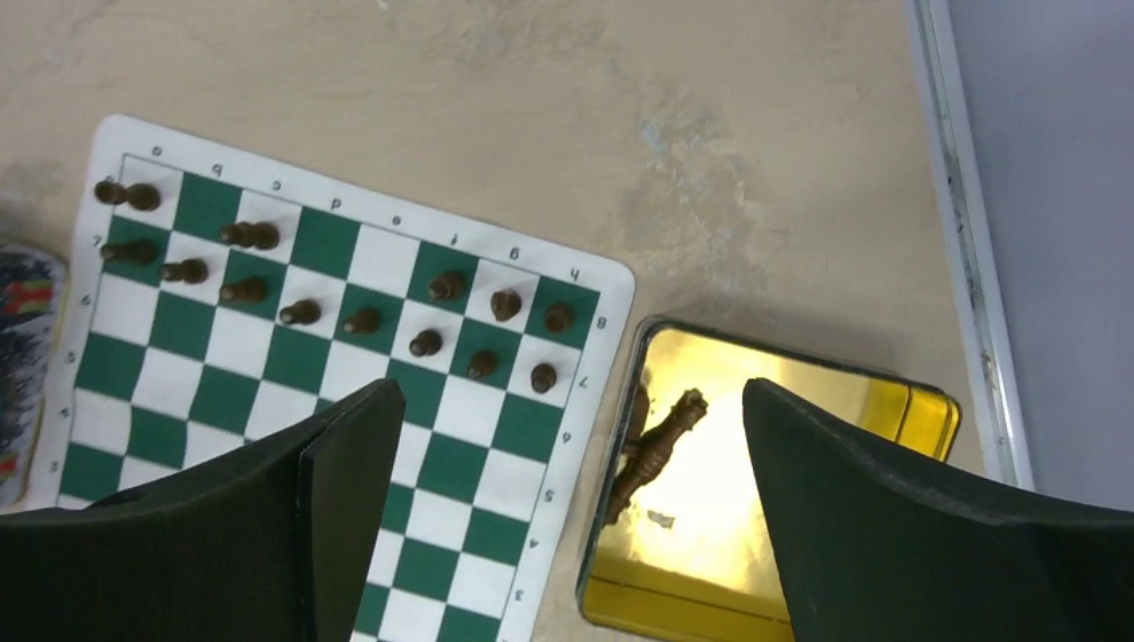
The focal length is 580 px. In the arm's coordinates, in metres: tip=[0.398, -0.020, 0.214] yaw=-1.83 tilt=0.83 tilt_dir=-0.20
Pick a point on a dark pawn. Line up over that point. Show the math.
Dark pawn: pixel (135, 250)
Where the gripper would land: (595, 332)
Error right in the picture ~ -0.272 m
Error up in the picture ~ 0.049 m
Picture right, in the arm's axes = (cos(yaw), sin(yaw)) = (cos(-1.83), sin(-1.83)) = (-0.256, -0.967)
Picture up, in the arm's axes = (-sin(yaw), cos(yaw)) = (0.967, -0.256)
Move = error right * picture right + error up * picture up = -0.272 * (-0.256, -0.967) + 0.049 * (0.967, -0.256) = (0.117, 0.250) m
Target = tip + move = (0.398, -0.020) + (0.117, 0.250) = (0.515, 0.230) m
Distance to move = sqrt(0.117**2 + 0.250**2) = 0.276 m
Lined up before moving (within 0.02 m)? 0.276 >= 0.02, so no
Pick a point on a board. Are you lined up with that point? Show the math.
Board: pixel (182, 373)
Where the gripper would land: (595, 332)
Error right in the picture ~ -0.256 m
Error up in the picture ~ -0.025 m
Picture right, in the arm's axes = (cos(yaw), sin(yaw)) = (cos(-1.83), sin(-1.83)) = (-0.256, -0.967)
Picture up, in the arm's axes = (-sin(yaw), cos(yaw)) = (0.967, -0.256)
Move = error right * picture right + error up * picture up = -0.256 * (-0.256, -0.967) + (-0.025) * (0.967, -0.256) = (0.041, 0.254) m
Target = tip + move = (0.398, -0.020) + (0.041, 0.254) = (0.439, 0.234) m
Distance to move = sqrt(0.041**2 + 0.254**2) = 0.257 m
Lined up (within 0.02 m)? 0.257 >= 0.02, so no
